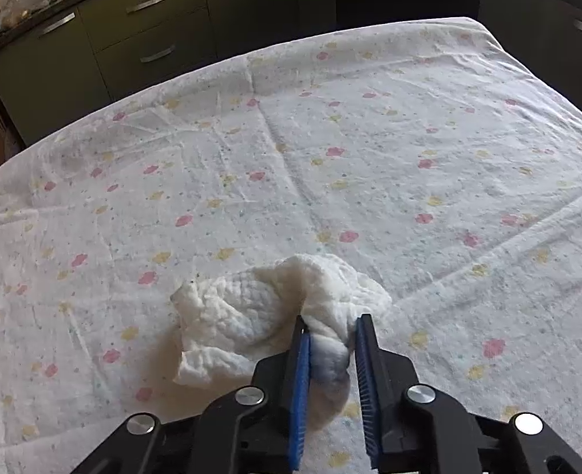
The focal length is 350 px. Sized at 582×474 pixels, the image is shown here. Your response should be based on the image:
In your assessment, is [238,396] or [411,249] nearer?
[238,396]

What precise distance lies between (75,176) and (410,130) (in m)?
0.238

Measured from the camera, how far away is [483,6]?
0.624 m

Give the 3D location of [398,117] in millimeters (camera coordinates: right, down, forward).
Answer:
(72, -83, 224)

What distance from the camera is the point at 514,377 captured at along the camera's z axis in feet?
0.374

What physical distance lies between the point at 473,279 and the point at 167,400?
0.143 m

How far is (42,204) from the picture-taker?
210mm

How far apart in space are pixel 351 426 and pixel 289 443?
5.9cm

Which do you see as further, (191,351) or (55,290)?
(55,290)

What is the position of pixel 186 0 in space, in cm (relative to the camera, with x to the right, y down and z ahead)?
(-41.0, -86.8, 104.9)

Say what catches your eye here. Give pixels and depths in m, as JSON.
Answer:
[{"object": "crumpled white paper towel", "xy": [269, 313], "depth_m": 0.127}, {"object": "flowered tablecloth", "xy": [388, 164], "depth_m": 0.196}]

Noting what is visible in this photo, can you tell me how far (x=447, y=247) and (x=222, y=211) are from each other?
117 millimetres

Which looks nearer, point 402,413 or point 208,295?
point 402,413

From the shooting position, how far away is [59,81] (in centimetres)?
99.0

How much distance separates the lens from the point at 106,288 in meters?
0.164

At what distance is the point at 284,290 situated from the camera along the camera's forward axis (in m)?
0.129

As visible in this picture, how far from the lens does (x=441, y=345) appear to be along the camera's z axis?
12.9 centimetres

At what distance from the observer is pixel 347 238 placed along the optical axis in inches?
6.55
